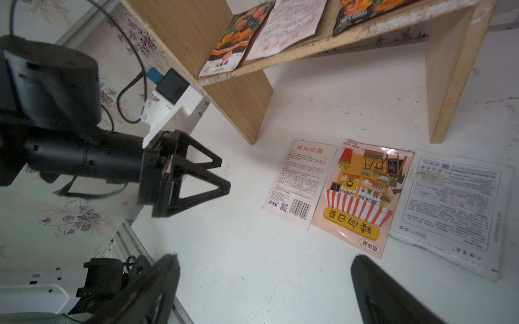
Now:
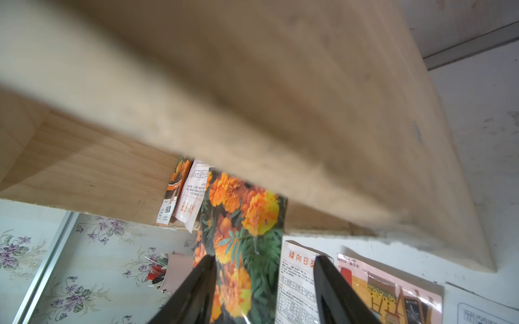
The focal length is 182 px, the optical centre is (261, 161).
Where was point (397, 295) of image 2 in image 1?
[384, 158]
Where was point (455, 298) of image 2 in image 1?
[420, 155]
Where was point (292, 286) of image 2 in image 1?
[297, 165]
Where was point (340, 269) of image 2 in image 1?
[344, 149]
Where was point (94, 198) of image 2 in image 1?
[155, 15]
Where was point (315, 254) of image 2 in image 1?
[323, 145]
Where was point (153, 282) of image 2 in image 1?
hidden
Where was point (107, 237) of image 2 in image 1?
hidden
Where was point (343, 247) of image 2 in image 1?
[346, 139]
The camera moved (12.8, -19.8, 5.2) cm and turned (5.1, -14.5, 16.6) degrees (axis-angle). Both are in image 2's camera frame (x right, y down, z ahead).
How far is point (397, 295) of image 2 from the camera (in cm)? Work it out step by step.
Match in image 1: (384, 158)
Lens distortion: small, but non-square pixels can throw off triangulation
Estimated depth ≈ 21.2 cm
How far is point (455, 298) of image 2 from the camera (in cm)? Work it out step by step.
Match in image 1: (420, 155)
Lens distortion: small, but non-square pixels can throw off triangulation
Estimated depth ≈ 17.9 cm
